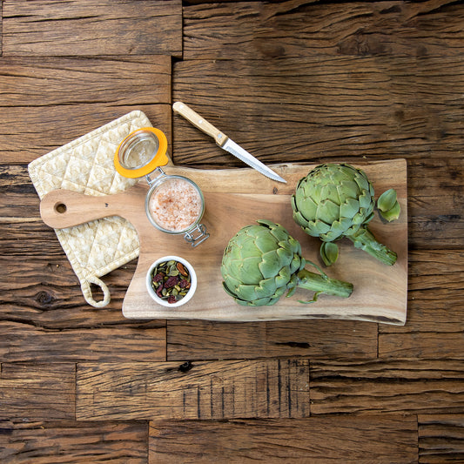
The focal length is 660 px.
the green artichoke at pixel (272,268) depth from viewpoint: 0.877 m
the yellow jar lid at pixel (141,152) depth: 1.016 m
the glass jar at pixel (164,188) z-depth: 0.992 m
